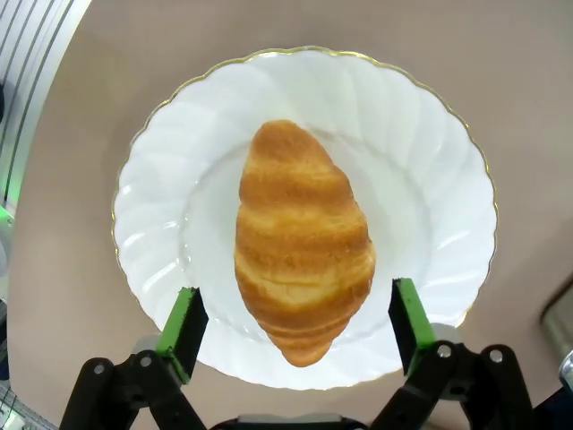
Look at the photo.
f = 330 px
Is pixel (x=55, y=227) nearer to the camera than the white plate @ (x=421, y=206), or the other way round? -> the white plate @ (x=421, y=206)
Is pixel (x=519, y=200) nearer the camera than pixel (x=341, y=379) is? Write 1 for yes and 0 for no. -> 1
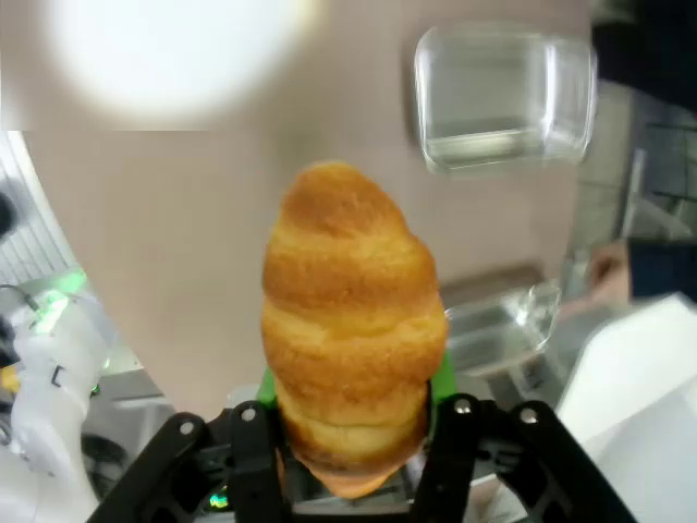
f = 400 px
Is pixel (x=264, y=51) nearer to the camera than the bread @ (x=351, y=320), or the other way round? -> the bread @ (x=351, y=320)
Is pixel (x=461, y=24) nearer the camera than pixel (x=447, y=250) is? Write 1 for yes and 0 for no. -> 1
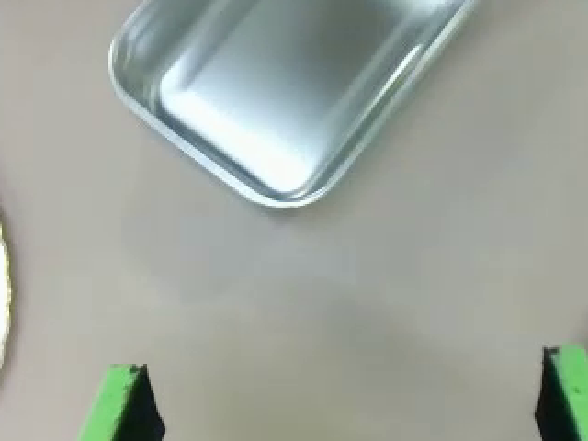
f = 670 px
Is pixel (x=136, y=438) nearer to the camera than pixel (x=199, y=120), or the other way round? -> pixel (x=136, y=438)
